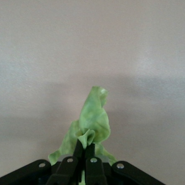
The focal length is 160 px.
When you look at this photo, can you tell me which of the two, the spot at [113, 50] or the lettuce at [91, 122], is positioned farther away from the camera that took it? Answer: The spot at [113, 50].
what is distance of the spot at [46, 128] to the camera Answer: 239 millimetres.
Is the spot at [125, 48] less than 480 millimetres away from where the picture was taken? Answer: Yes.
what is distance of the spot at [26, 157] to the camera Answer: 240 millimetres.
How far does the spot at [173, 43] lie from the point of view of this shot? Answer: 245 millimetres.
Give me the range from the camera to the spot at [27, 36]. Answer: 225 millimetres.
The lettuce at [91, 122] from the spot at [27, 36], distance? Answer: 159 millimetres.
